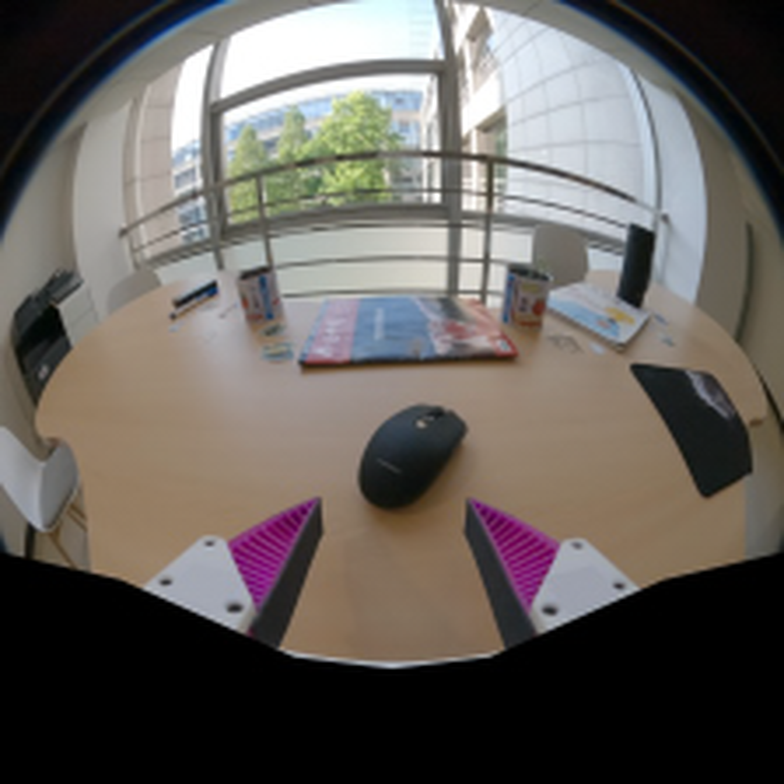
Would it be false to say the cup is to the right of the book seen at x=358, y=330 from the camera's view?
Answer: no
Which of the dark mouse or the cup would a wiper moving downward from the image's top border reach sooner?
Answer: the cup
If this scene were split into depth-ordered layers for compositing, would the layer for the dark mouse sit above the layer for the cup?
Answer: yes
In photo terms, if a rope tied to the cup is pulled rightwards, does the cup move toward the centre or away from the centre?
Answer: away from the centre
